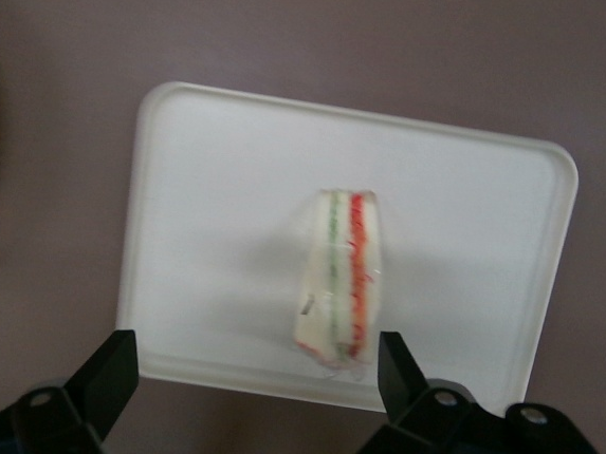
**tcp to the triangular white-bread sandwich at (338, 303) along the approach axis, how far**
18.6 cm

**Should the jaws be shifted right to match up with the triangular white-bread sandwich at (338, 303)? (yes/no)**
yes

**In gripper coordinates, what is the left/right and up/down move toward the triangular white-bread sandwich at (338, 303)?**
right by 5.4 cm, then down by 6.4 cm

